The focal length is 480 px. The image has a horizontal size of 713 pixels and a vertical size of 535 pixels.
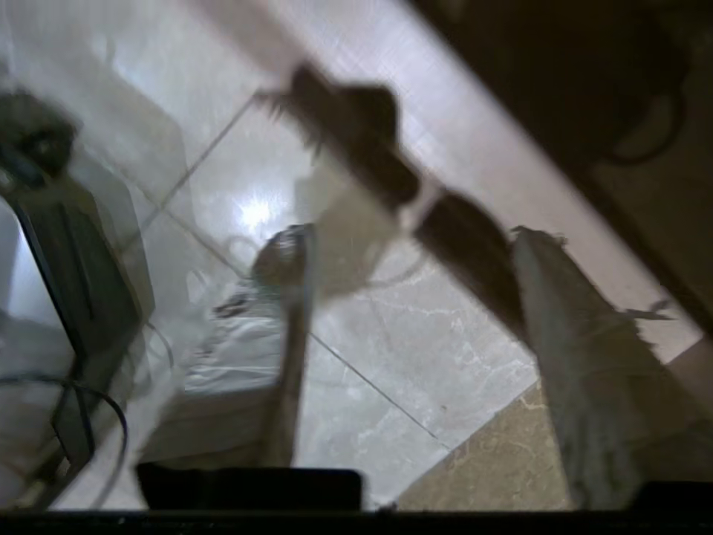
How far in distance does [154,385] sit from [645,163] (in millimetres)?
677

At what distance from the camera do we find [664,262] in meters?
0.39

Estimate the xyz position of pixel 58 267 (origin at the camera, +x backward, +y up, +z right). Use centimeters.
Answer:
(-44.1, 0.0, -26.8)

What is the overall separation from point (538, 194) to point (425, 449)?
508mm

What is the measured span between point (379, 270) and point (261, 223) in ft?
0.56

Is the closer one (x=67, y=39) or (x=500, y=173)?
(x=500, y=173)

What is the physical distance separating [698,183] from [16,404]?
639 mm

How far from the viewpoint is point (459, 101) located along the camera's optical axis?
1.240 ft

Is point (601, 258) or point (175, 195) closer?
point (601, 258)

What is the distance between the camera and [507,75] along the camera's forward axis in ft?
1.21

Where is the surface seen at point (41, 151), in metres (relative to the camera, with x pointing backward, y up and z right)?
(-0.570, 0.134, -0.364)

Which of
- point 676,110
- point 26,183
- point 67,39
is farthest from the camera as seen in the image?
point 67,39

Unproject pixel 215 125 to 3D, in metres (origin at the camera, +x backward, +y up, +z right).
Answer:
(-0.616, 0.179, -0.179)

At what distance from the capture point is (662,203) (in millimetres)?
380

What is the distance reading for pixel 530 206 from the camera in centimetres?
39.3

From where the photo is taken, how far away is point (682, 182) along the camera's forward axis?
1.225 ft

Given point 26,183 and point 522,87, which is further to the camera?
point 26,183

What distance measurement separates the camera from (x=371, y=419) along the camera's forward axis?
74.1cm

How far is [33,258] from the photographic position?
1.366 feet

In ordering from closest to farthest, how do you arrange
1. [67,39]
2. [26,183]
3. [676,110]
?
[676,110], [26,183], [67,39]

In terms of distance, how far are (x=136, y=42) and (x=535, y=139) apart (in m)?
0.49

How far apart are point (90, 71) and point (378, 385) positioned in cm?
56.3

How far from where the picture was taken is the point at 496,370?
0.71 m
